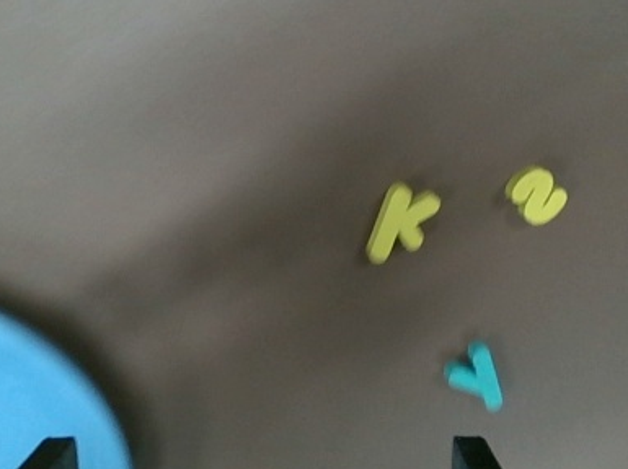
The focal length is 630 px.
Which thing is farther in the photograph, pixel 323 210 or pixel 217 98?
pixel 323 210

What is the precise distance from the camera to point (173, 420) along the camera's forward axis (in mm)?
297

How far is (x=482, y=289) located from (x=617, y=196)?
0.07 m

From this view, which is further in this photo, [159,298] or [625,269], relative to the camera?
[625,269]

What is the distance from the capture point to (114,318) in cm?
27.7

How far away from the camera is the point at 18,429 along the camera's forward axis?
27.9 cm

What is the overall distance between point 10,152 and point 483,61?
7.71 inches

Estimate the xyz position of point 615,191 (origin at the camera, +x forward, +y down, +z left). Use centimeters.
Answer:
(28.7, -2.0, -13.7)

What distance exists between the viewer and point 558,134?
27.5cm

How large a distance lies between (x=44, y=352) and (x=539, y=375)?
228mm

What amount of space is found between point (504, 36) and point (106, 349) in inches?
8.56

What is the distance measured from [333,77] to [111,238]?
0.375 feet

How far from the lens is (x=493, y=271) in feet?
0.96

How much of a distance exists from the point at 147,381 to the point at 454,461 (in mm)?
179

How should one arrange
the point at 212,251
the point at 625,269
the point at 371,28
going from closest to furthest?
the point at 371,28 < the point at 212,251 < the point at 625,269

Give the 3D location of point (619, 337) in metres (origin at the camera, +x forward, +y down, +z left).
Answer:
(0.312, 0.051, -0.150)

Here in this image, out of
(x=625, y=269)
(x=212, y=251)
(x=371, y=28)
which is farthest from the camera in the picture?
(x=625, y=269)

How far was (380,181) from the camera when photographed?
272 mm

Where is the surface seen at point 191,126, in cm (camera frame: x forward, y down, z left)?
(25.5, -4.4, 5.0)

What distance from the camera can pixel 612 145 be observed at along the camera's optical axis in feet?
0.92

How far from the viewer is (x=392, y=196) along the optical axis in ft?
0.88

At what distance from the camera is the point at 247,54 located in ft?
0.81

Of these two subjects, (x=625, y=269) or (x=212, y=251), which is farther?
(x=625, y=269)
